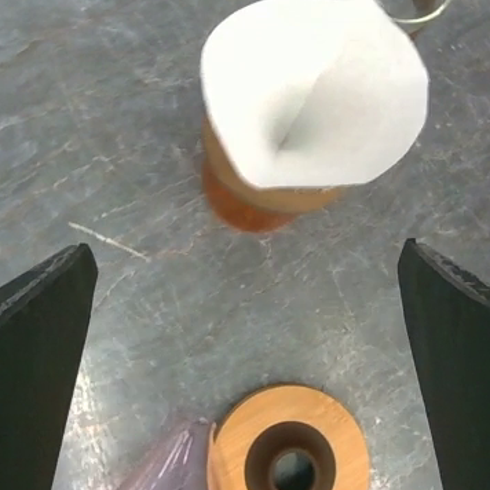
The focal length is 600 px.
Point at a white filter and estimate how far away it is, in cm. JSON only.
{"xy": [311, 65], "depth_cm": 28.1}
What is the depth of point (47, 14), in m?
0.492
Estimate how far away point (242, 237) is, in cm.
47.8
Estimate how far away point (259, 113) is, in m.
0.274
